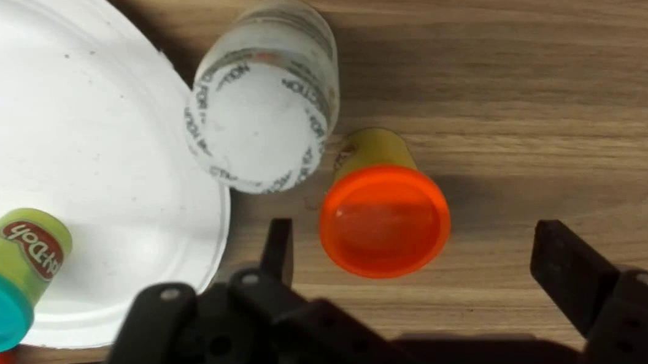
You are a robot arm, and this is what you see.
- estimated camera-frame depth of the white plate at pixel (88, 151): 0.219 metres
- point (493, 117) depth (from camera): 0.209 metres
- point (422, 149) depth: 0.218 metres
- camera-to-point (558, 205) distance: 0.234 metres
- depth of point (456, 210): 0.236 metres
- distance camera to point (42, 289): 0.220 metres
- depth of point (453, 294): 0.268 metres
